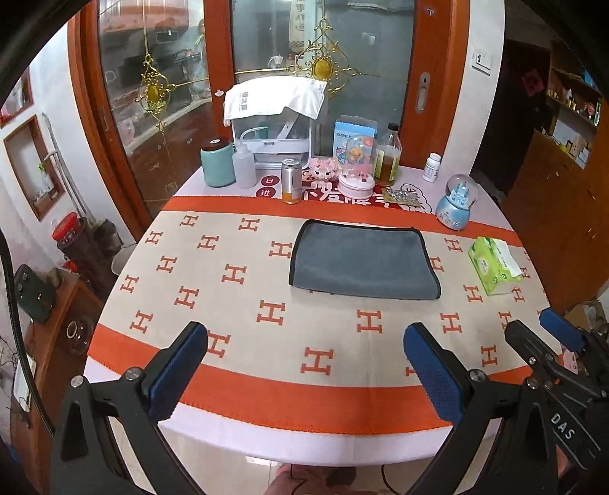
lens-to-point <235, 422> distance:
27.7 cm
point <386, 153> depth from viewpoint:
60.2 cm
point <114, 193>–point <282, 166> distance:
112.6 cm
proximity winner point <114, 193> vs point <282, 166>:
Point <282, 166>
